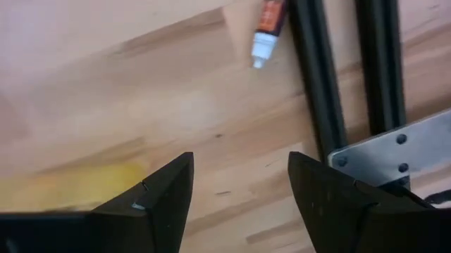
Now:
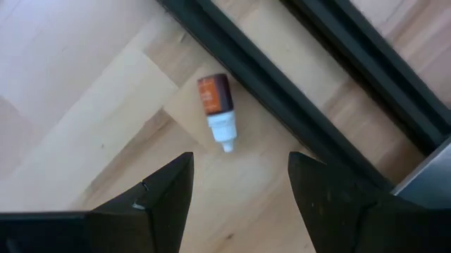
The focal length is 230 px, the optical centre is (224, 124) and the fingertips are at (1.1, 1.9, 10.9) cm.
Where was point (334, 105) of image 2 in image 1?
[345, 72]
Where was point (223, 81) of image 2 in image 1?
[284, 9]
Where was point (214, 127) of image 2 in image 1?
[258, 42]
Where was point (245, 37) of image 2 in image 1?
out of view
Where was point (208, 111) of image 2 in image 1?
[260, 28]
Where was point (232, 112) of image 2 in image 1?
[278, 37]
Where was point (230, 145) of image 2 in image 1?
[261, 63]
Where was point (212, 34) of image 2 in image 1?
out of view
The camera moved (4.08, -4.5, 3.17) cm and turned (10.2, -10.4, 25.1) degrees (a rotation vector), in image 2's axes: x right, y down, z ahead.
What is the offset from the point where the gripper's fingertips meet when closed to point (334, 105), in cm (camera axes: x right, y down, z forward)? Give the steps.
Same point in image 1: (345, 72)
Lens distortion: small
Without the rotation = (345, 72) rotated by (-10.2, 10.4, -25.1) degrees = (367, 51)
Disparity in y = 51 − 105 = -54 px
Pixels from centre = 51 − 124 = -73 px
Depth = (focal length × move down − pixels from centre × move ahead) / disparity = (230 × (-4.5) − (-73) × 3.17) / (-54) = (-1035 − (-231.41)) / (-54) = -803.59 / (-54) = 14.9 cm
Right of the camera = (x − centre x) × depth / focal length = (334 − 224) × 14.9 / 230 = 7.1 cm
Down from the camera = (y − centre y) × depth / focal length = (105 − 124) × 14.9 / 230 = -1.2 cm
From the fingertips = (right, down, depth) − fingertips = (7.1, -1.2, 14.9) − (1.1, 1.9, 10.9) = (6.0, -3.1, 4.0) cm
If I closed now, would that point be between the fingertips? no
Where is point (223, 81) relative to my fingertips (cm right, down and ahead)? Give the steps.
Same point in image 1: (284, 9)
Lens distortion: small
Without the rotation = (284, 9) rotated by (-10.2, 10.4, -25.1) degrees = (278, 29)
Disparity in x = 278 − 223 = 55 px
Pixels from centre = 278 − 224 = 54 px
Depth = (focal length × move right − pixels from centre × move ahead) / disparity = (230 × 4.08 − 54 × 3.17) / 55 = (938.4 − 171.18) / 55 = 767.22 / 55 = 13.9 cm
Right of the camera = (x − centre x) × depth / focal length = (223 − 224) × 13.9 / 230 = -0.1 cm
Down from the camera = (y − centre y) × depth / focal length = (81 − 124) × 13.9 / 230 = -2.6 cm
From the fingertips = (right, down, depth) − fingertips = (-0.1, -2.6, 13.9) − (1.1, 1.9, 10.9) = (-1.2, -4.5, 3.0) cm
If I closed now, would that point be between the fingertips? no
